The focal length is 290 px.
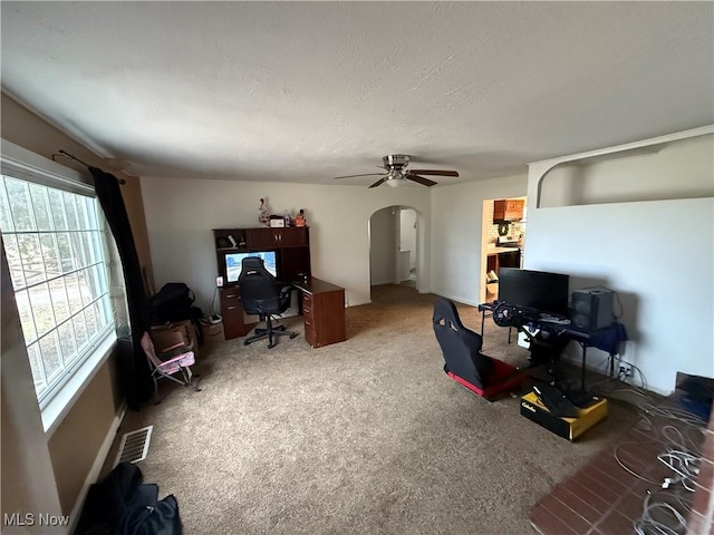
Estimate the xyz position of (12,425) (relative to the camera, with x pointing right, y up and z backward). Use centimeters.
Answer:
(-149, -68, -125)

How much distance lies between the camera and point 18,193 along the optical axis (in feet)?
5.61

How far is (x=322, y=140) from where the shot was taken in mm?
2463

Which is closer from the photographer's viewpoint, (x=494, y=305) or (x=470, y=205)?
(x=494, y=305)

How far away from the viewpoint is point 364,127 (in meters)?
2.14

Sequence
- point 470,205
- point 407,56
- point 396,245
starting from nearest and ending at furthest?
1. point 407,56
2. point 470,205
3. point 396,245

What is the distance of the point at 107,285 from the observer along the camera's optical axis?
8.92ft

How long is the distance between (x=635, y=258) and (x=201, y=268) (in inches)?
215

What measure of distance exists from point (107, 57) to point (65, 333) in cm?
190

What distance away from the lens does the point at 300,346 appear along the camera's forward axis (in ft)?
13.1

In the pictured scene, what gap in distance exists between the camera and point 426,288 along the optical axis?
6.68m

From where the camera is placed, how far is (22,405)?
1.31 meters

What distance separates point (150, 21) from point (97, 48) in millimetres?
344

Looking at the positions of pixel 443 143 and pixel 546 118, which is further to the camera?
pixel 443 143

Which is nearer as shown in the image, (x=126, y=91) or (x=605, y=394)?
(x=126, y=91)

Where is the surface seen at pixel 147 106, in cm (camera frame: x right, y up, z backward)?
(-123, 95, -171)

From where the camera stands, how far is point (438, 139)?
2.49 m

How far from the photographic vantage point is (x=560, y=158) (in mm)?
3227

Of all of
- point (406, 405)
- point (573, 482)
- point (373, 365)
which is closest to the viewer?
point (573, 482)

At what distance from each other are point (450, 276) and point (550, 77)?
4.95m

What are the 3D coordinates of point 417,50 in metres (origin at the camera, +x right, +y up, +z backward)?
(0.25, 0.89, -1.19)

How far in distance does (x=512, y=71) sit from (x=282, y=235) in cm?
396

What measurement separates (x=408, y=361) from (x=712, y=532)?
8.97 feet
